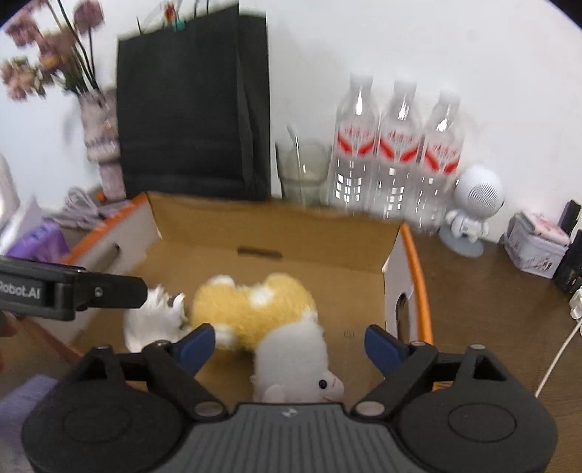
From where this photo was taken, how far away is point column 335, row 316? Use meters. 0.261 meters
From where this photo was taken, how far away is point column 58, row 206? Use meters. 0.770 meters
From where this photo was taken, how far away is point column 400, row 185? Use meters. 0.377 meters
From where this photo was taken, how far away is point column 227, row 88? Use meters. 0.314 meters
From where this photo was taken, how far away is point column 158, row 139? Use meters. 0.381 meters
